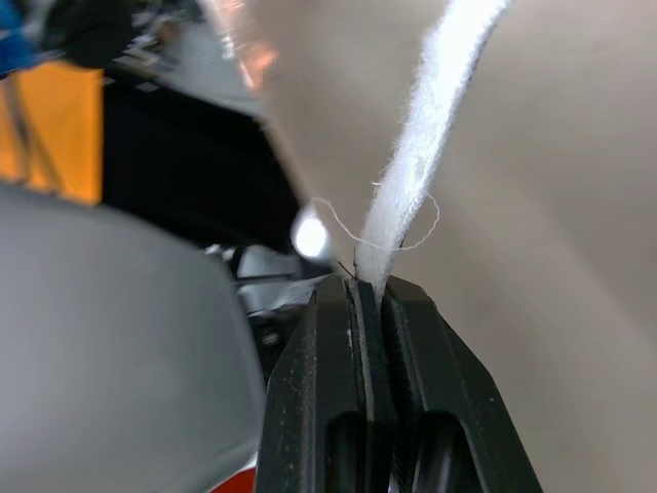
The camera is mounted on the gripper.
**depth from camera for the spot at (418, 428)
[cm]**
about 5.8 cm

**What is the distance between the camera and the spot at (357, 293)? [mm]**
about 76 mm

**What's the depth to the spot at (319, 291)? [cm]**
about 7.6 cm

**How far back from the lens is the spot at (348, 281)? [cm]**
about 8.1 cm

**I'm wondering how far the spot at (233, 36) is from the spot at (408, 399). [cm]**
about 24.1 cm

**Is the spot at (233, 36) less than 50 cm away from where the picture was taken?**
yes

